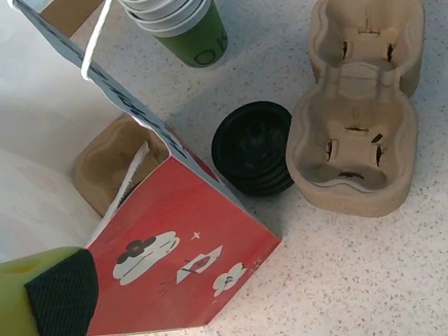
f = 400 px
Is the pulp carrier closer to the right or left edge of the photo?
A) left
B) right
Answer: A)
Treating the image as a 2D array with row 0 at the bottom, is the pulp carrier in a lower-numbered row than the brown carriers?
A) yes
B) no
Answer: A)
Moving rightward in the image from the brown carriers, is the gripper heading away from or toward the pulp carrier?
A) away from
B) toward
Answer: A)
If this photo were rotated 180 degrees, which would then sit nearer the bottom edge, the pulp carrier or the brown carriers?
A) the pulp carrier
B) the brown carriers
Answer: B)
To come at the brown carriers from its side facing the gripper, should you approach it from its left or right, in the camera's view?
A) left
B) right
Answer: A)
